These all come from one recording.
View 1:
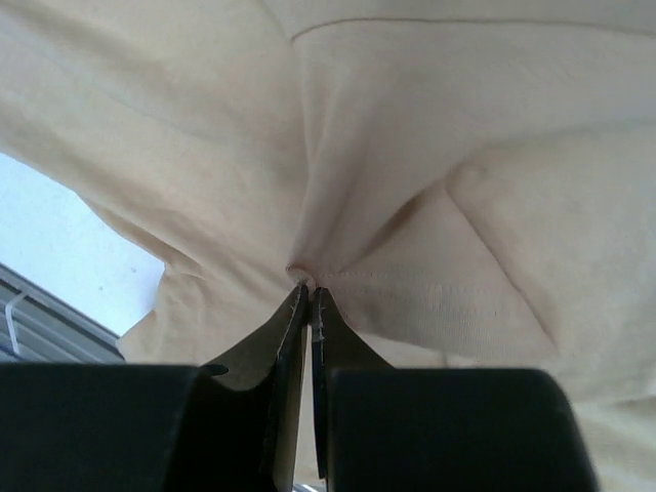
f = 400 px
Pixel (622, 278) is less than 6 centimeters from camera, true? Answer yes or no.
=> No.
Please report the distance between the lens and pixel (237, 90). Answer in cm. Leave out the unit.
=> 14.8
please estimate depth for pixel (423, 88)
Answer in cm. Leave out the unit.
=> 12.5
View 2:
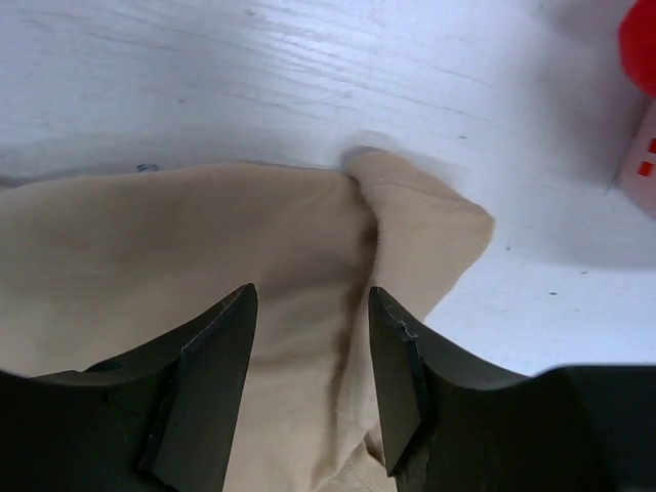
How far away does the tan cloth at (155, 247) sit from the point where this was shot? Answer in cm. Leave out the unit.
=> 15.6
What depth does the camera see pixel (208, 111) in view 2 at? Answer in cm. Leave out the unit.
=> 14.5
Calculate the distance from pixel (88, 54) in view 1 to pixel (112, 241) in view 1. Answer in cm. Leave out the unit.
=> 9.5
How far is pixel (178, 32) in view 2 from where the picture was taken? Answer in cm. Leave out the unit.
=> 13.2
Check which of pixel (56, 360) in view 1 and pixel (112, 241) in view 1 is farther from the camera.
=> pixel (56, 360) in view 1
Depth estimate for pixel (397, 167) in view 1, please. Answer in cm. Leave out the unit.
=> 13.8
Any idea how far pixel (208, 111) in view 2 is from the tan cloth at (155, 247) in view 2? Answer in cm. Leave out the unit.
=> 5.6
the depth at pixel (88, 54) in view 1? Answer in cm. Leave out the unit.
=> 15.8
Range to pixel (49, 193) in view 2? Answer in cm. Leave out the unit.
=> 13.6
